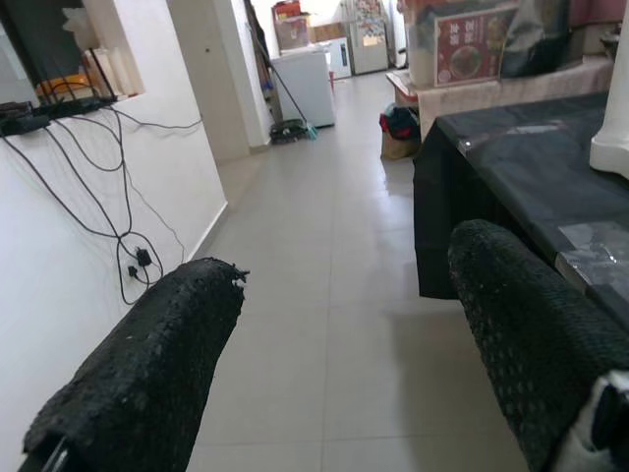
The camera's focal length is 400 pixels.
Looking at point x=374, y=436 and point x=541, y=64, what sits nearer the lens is point x=374, y=436.
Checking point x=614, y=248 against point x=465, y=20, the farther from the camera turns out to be point x=465, y=20.
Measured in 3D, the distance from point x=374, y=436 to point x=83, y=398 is 41 in.
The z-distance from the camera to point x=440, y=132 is 36 in.
